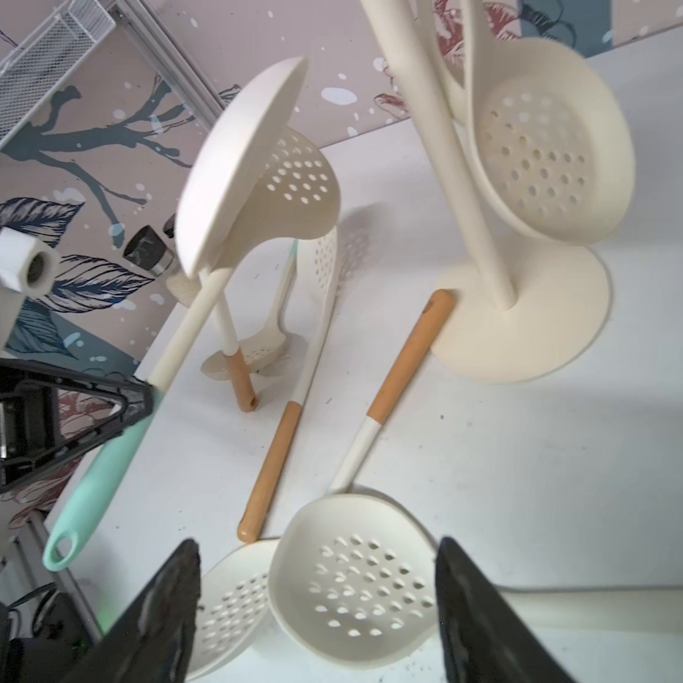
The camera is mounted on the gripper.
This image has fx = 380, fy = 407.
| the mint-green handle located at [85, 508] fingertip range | 7 inches |
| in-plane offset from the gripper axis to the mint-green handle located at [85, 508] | left: 5 inches, down: 3 inches |
